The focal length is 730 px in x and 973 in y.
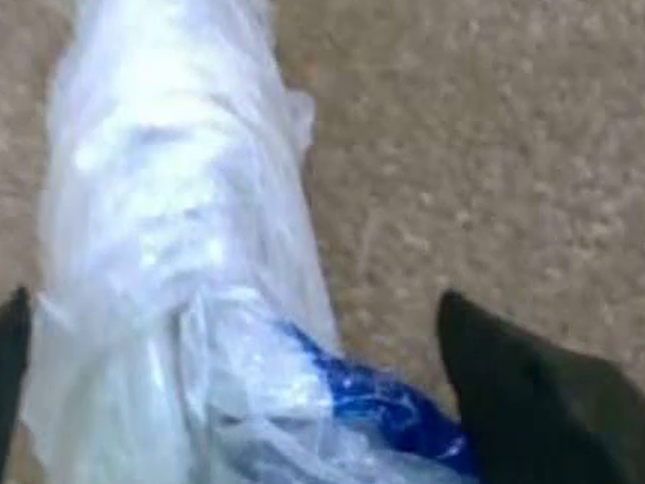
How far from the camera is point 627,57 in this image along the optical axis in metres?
0.209

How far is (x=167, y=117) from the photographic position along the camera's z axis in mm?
131

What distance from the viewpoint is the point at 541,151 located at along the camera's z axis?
0.674 ft

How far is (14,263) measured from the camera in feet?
0.747

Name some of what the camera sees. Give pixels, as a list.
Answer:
- plastic-wrapped wad [191, 305]

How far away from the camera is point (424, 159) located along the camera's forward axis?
0.212m

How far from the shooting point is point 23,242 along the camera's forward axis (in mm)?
229

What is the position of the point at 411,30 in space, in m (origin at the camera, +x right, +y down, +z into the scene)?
(0.024, -0.046, 0.226)

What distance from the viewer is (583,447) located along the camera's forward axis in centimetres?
9.6

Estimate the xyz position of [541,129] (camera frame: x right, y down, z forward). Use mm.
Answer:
(56, -21, 207)

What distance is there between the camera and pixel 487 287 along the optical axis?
195mm
